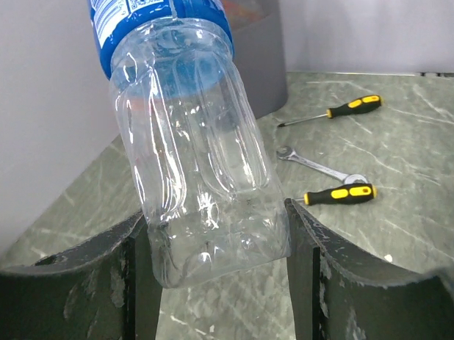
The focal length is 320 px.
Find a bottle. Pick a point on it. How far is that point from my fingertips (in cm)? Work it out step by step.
Where the fingertips would meet: at (230, 203), depth ≈ 14.9 cm
Bottle: at (181, 134), depth ≈ 11.0 cm
Forward = object depth - fingertip depth = 11.0 - 14.9 = -3.9 cm
Right of the fingertips ≈ -1.5 cm
Down from the fingertips ≈ -2.8 cm
Total distance = √(forward² + right² + down²) = √((-3.9)² + (-1.5)² + (-2.8)²) = 5.0 cm
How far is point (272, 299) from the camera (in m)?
0.409
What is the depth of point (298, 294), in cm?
10.8
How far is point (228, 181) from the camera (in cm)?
11.0
